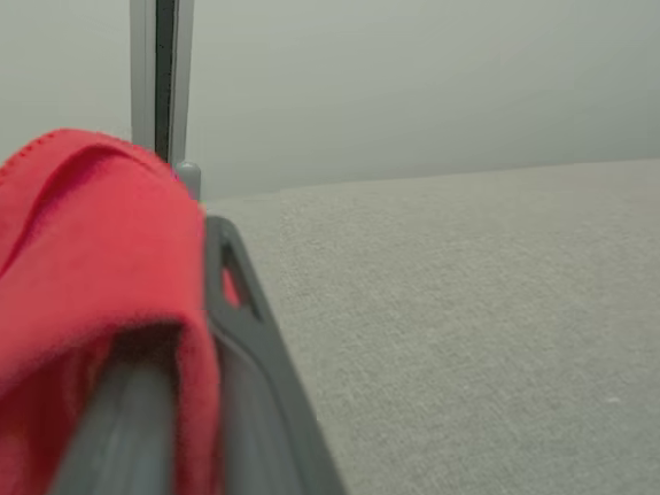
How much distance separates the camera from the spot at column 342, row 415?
About 27.5 centimetres.

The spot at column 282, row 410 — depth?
Approximately 6.4 centimetres.

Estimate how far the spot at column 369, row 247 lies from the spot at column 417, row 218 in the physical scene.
They're about 6.2 centimetres apart.

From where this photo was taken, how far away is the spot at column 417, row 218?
It's about 44.1 centimetres away.

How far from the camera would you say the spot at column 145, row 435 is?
Estimated at 6.0 centimetres.

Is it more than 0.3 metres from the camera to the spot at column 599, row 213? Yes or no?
yes

